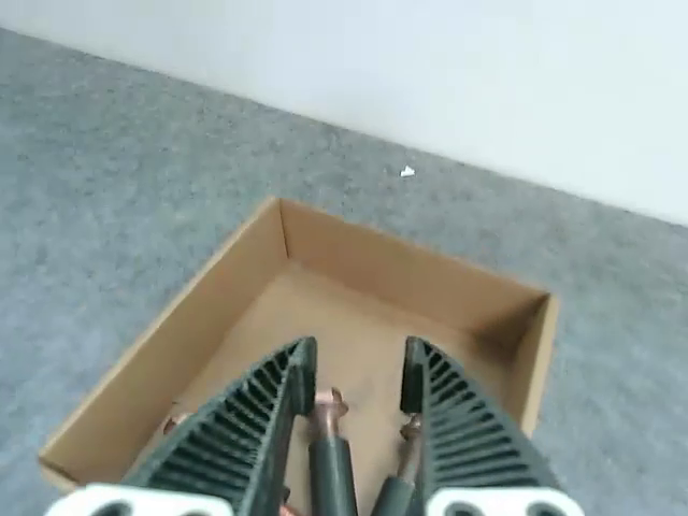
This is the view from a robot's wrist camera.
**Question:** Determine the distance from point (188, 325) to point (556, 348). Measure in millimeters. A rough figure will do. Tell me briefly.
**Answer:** 190 millimetres or so.

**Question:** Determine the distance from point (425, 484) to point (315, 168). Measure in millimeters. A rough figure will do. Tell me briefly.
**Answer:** 307 millimetres or so.

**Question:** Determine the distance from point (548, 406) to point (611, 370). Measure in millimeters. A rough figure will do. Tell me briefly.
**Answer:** 44 millimetres or so.

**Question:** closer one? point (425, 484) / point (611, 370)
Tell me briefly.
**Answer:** Point (425, 484) is nearer the lens.

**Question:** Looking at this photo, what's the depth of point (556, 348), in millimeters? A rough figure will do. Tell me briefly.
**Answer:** Its depth is about 263 millimetres.

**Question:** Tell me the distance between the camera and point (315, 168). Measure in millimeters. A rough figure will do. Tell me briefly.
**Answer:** Around 364 millimetres.

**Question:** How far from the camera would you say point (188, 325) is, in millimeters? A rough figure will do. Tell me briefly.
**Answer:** Around 221 millimetres.

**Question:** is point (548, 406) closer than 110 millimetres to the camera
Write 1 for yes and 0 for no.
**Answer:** 0

